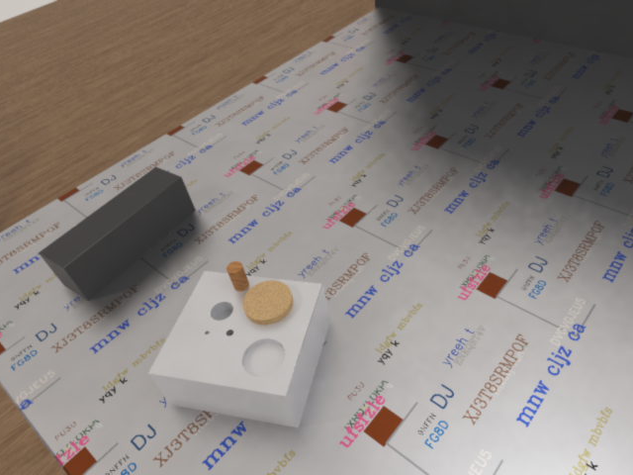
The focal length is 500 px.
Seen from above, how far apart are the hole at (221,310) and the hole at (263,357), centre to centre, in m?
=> around 0.072 meters
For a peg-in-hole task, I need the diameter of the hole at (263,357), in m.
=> around 0.039 meters
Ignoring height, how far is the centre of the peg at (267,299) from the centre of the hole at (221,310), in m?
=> around 0.046 meters
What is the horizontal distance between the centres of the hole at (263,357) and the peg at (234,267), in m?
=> around 0.091 meters
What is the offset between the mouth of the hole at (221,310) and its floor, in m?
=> around 0.014 meters
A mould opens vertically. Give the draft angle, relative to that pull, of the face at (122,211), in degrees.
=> around 90°
